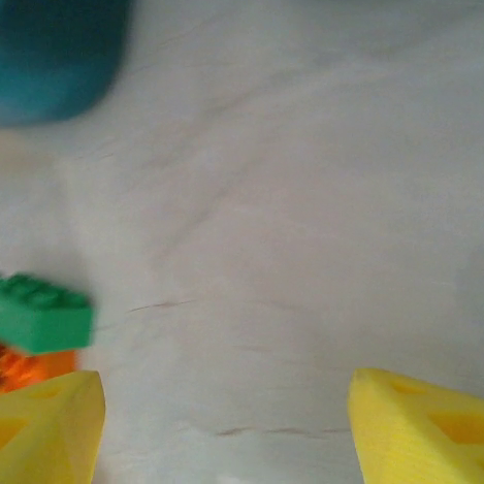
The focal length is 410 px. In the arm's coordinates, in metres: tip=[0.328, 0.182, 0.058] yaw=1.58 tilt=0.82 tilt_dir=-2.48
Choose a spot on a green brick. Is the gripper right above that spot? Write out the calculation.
Green brick: pixel (27, 311)
Spot straight below the gripper: (305, 363)
Offset right in the picture ≈ -0.110 m
Offset up in the picture ≈ 0.017 m
Picture right, in the arm's axes = (cos(yaw), sin(yaw)) = (cos(1.58), sin(1.58)) = (-0.009, 1.000)
Picture up, in the arm's axes = (-sin(yaw), cos(yaw)) = (-1.000, -0.009)
Move = offset right · picture right + offset up · picture up = -0.110 · (-0.009, 1.000) + 0.017 · (-1.000, -0.009) = (-0.016, -0.110) m
New position = tip + move = (0.328, 0.182) + (-0.016, -0.110) = (0.312, 0.072) m
Distance to move = √((-0.016)² + (-0.110)²) = 0.111 m
Lined up (within 0.02 m)? 0.111 ≥ 0.02, so no
